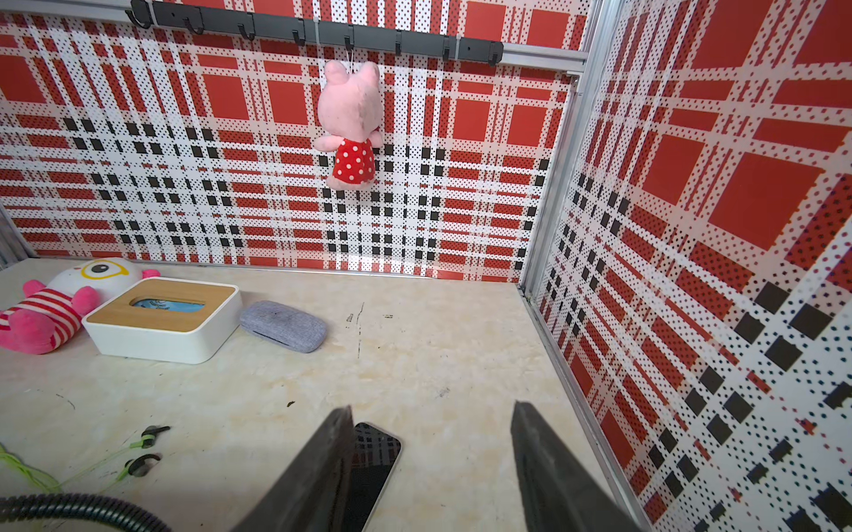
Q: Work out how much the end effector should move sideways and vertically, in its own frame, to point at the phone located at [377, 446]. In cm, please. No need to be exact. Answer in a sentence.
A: In gripper coordinates, pointing the fingers straight at the phone located at [377, 446] calls for a shift of 7 centimetres to the left and 28 centimetres down.
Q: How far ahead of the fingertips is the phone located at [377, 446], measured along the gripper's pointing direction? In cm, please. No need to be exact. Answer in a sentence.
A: Projected onto the approach axis, the distance from the fingertips to the phone located at [377, 446] comes to 18 centimetres.
